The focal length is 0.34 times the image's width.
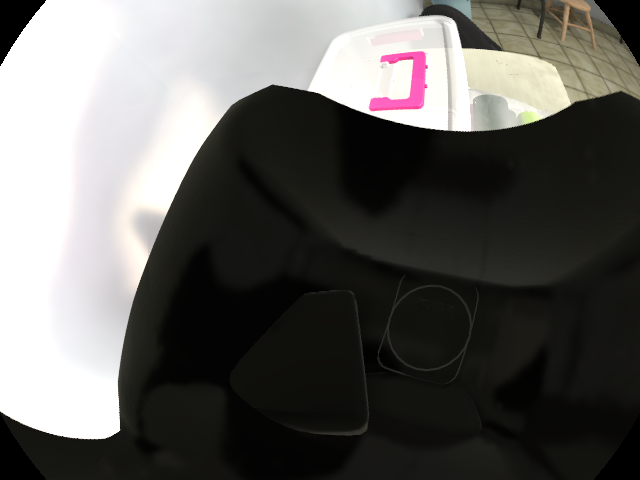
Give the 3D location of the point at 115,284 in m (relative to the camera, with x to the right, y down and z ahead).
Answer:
(-0.161, 0.035, 0.117)

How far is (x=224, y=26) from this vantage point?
0.127m

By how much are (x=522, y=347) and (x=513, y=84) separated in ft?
1.645

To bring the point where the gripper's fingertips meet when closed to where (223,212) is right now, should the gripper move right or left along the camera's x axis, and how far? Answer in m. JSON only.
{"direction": "left", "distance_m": 0.017}

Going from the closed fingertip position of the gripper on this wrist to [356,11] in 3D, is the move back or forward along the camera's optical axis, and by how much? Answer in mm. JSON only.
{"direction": "forward", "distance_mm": 112}

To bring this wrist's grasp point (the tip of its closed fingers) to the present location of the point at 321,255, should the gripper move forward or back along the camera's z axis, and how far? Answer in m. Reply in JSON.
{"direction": "back", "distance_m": 0.099}

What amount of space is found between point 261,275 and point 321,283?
0.069 ft

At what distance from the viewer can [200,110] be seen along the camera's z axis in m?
0.147

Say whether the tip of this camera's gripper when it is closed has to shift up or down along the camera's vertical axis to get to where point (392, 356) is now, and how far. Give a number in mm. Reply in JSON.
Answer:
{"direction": "down", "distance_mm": 27}

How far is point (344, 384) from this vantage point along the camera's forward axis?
0.109ft

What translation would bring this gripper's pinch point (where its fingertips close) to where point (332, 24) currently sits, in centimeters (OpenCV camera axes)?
(1.8, -35.9, 7.7)

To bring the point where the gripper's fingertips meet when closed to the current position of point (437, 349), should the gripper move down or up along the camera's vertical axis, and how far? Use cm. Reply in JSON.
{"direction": "down", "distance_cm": 2.4}

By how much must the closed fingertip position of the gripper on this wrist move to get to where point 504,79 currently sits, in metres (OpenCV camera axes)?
(0.363, -0.324, 0.079)

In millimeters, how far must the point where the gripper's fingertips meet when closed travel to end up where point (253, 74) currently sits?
192

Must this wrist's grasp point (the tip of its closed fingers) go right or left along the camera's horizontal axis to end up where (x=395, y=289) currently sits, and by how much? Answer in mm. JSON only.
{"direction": "right", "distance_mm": 20}

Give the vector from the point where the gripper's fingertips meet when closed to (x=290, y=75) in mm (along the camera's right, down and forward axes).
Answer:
(-38, -204, 53)

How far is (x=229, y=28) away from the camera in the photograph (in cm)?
13.2

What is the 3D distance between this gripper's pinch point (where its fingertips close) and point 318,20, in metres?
0.340

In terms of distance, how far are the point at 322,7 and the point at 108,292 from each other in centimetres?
45.5

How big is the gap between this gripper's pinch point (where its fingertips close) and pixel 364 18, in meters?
0.518
